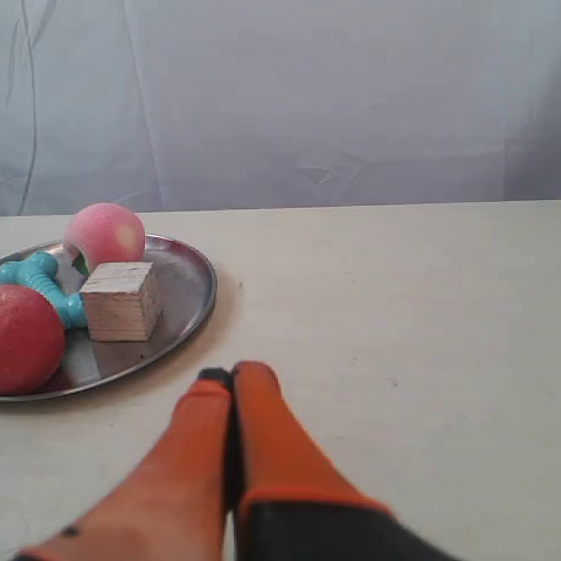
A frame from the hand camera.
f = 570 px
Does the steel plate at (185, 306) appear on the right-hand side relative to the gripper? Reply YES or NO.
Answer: NO.
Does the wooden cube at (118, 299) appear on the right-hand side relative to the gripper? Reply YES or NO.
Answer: NO.
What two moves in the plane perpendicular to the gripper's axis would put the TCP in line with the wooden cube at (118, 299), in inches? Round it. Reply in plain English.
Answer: To center the wooden cube at (118, 299) on the tool axis, the gripper moves 4 inches to the left and 5 inches down.
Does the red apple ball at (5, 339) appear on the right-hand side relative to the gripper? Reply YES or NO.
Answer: NO.
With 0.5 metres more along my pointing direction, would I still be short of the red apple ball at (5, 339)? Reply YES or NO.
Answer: NO.
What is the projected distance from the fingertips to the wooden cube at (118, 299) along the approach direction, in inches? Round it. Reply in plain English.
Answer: In the pointing direction, the distance still to close between the jaws and the wooden cube at (118, 299) is 13 inches.
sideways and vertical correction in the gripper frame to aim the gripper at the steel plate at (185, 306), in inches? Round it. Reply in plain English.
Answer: Aligning the claw with the steel plate at (185, 306) in the gripper's frame takes 2 inches to the left and 6 inches down.
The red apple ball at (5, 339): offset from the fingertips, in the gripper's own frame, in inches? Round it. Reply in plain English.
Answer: In the end effector's own frame, reaching the red apple ball at (5, 339) takes a move of 6 inches to the left, 5 inches down and 10 inches forward.
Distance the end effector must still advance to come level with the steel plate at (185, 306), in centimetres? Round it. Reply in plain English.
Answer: The approach-axis offset between the TCP and the steel plate at (185, 306) is 38 centimetres.
